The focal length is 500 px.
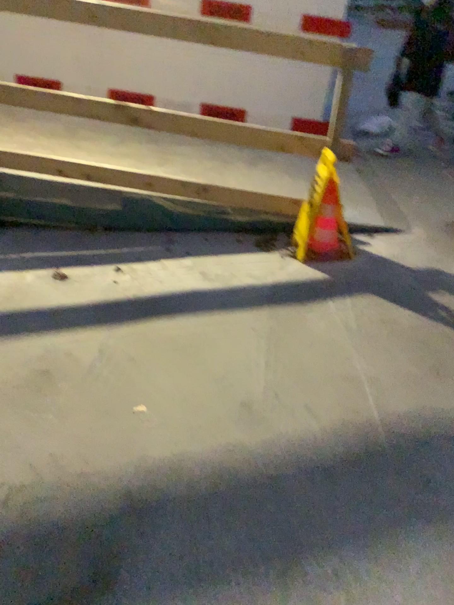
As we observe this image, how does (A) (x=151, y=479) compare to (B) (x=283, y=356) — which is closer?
(A) (x=151, y=479)

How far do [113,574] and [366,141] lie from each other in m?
4.18

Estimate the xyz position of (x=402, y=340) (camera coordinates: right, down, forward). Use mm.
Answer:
(827, 209, 2346)

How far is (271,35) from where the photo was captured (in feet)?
9.47

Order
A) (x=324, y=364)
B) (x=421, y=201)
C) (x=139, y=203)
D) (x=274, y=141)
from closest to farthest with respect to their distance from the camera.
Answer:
(x=324, y=364) → (x=274, y=141) → (x=139, y=203) → (x=421, y=201)

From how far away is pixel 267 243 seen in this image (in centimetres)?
329

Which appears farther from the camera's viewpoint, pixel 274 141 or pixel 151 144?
pixel 151 144

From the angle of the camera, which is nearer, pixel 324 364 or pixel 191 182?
pixel 324 364

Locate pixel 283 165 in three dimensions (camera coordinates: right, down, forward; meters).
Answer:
(0.48, -1.10, 4.19)

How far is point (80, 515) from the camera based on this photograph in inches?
62.5

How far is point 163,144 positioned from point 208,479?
3298mm

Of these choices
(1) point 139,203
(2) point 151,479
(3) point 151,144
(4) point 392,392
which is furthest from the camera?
(3) point 151,144

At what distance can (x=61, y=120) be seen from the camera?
4.27 m

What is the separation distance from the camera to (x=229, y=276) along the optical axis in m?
2.91

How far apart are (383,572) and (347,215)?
2.59 metres

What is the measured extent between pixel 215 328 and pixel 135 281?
0.67 meters

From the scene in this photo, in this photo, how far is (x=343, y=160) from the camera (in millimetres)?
4285

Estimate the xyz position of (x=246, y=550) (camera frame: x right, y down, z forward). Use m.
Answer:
(0.06, 0.76, 1.48)

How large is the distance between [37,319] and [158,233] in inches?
44.5

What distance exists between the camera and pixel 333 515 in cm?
155

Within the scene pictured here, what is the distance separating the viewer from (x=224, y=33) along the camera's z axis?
2818 mm

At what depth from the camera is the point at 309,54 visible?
292cm

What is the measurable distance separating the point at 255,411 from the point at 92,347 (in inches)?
34.3
